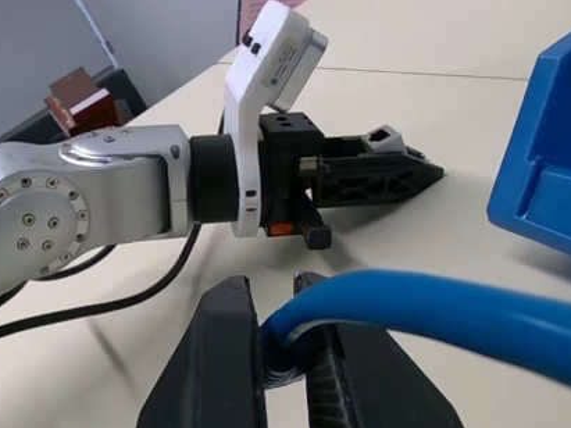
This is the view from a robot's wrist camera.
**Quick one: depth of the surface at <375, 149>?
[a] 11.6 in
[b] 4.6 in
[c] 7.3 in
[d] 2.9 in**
a

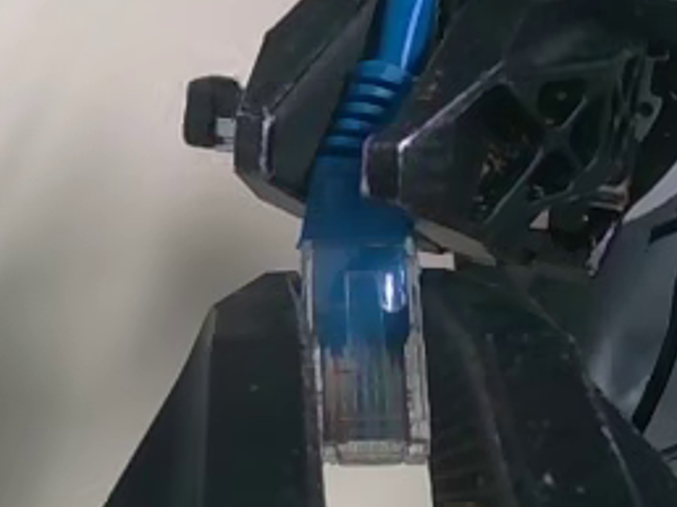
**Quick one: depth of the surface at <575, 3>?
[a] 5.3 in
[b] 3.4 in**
a

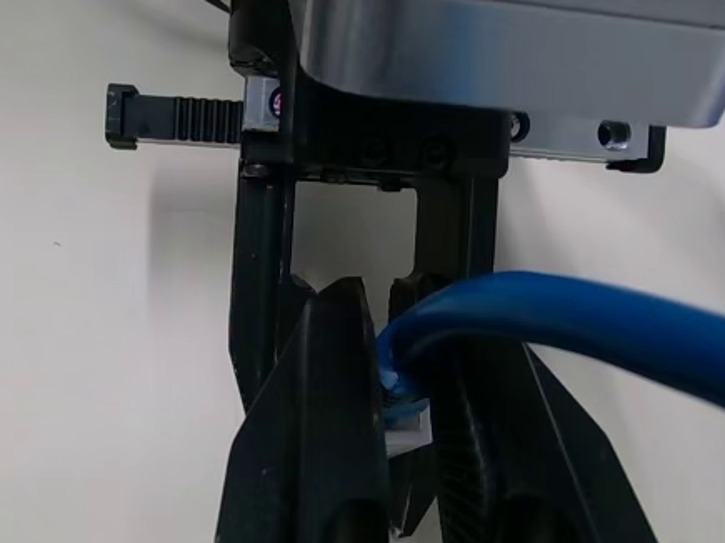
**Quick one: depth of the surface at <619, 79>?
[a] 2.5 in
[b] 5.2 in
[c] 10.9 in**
a

